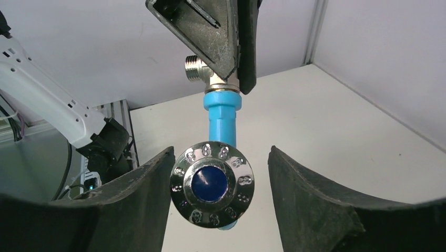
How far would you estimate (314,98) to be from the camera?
2.414 ft

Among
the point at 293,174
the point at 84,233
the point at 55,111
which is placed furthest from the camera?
the point at 55,111

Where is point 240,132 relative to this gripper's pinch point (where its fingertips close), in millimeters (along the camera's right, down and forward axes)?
(45, 1, 479)

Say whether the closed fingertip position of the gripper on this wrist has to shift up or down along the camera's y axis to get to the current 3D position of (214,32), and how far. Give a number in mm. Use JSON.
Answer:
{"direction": "up", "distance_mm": 80}

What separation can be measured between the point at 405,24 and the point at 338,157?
39.7 centimetres

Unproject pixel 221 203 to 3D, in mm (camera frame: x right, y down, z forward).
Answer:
(-1, 33, 97)

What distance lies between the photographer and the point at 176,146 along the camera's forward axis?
59.6cm

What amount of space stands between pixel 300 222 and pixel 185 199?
0.049m

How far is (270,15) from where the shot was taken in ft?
2.511

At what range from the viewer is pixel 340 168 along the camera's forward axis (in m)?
0.530

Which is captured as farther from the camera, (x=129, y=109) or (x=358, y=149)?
(x=129, y=109)

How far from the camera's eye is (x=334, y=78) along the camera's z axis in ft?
2.695

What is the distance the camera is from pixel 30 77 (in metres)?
0.339

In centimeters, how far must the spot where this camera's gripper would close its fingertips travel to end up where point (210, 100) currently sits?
3.5

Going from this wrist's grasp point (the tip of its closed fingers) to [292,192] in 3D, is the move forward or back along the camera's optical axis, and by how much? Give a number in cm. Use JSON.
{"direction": "back", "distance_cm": 5.0}

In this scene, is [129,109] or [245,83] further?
[129,109]

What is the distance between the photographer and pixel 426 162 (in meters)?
0.538

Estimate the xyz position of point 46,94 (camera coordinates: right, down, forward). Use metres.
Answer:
(-0.282, -0.049, 0.355)

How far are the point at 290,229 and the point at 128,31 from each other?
0.686m

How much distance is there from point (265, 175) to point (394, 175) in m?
0.294

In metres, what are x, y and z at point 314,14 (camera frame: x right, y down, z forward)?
(0.328, -0.409, 0.822)

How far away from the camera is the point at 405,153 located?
559 mm

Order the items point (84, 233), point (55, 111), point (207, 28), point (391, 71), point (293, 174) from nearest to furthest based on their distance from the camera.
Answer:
point (84, 233) → point (293, 174) → point (207, 28) → point (55, 111) → point (391, 71)

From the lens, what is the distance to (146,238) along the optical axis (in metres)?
0.092

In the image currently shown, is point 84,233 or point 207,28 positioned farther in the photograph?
point 207,28

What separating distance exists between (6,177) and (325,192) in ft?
2.364

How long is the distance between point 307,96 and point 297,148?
24.0 cm
